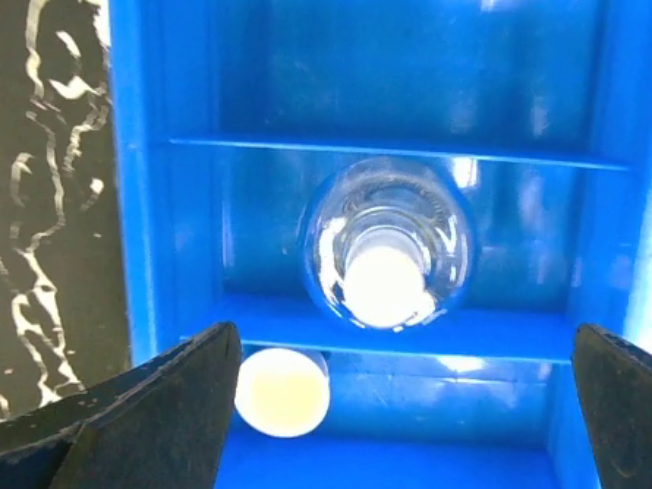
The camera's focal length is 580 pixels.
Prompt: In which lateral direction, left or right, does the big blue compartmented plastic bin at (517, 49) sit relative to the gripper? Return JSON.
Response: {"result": "right"}

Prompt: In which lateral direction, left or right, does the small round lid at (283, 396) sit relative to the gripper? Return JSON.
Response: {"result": "left"}

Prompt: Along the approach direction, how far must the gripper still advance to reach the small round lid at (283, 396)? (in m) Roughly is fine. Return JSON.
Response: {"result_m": 0.05}

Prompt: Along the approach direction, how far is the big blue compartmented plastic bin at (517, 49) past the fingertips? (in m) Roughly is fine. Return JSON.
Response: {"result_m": 0.17}

